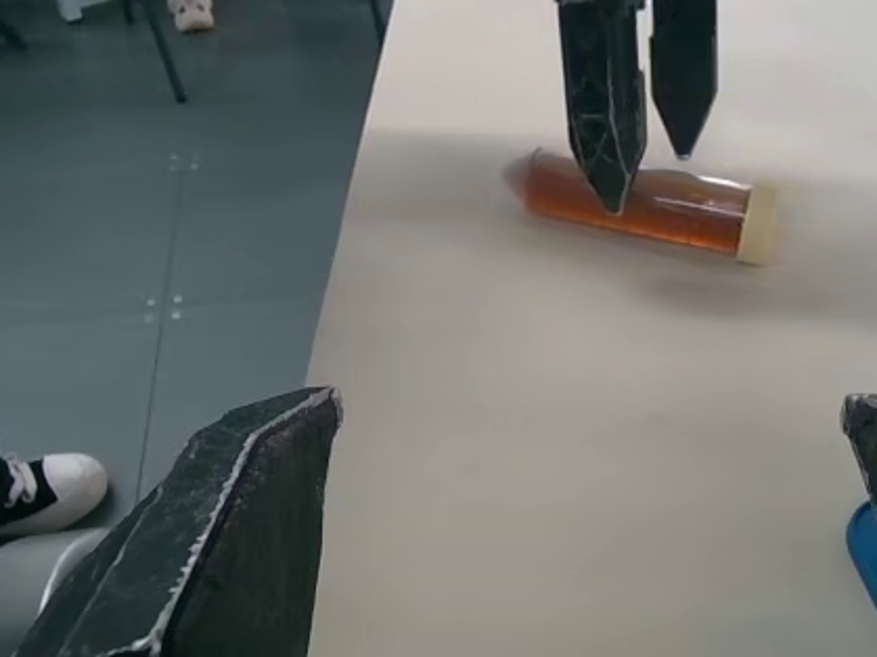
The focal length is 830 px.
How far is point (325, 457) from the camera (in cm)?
9.3
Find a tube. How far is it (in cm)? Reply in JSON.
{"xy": [702, 214], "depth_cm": 30.4}
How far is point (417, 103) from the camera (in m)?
0.403
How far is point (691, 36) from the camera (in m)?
0.312
